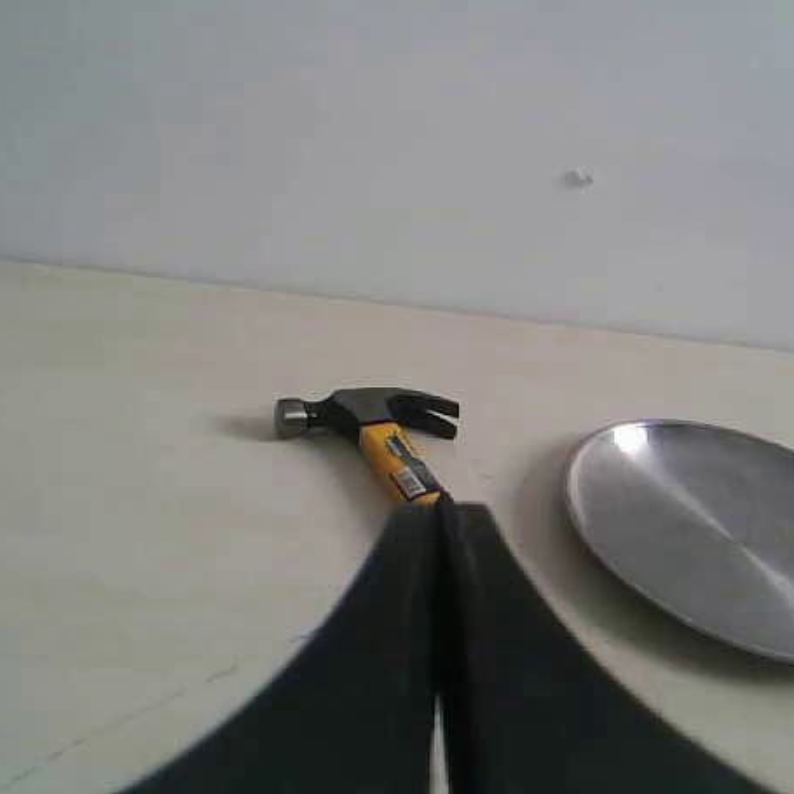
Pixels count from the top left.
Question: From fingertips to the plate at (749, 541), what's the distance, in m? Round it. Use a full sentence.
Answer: From the end effector fingertips to the plate at (749, 541) it is 0.41 meters.

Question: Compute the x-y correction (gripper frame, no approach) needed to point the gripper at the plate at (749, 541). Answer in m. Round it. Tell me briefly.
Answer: Move 0.17 meters right and 0.21 meters down.

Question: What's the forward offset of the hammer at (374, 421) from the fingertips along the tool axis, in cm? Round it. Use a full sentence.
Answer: Ignoring sideways offset, the hammer at (374, 421) is ahead of the fingertips along the gripper's axis by 35 centimeters.

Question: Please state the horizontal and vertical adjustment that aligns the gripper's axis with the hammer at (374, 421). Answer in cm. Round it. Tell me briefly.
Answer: You'd move 4 centimeters left and 15 centimeters down.

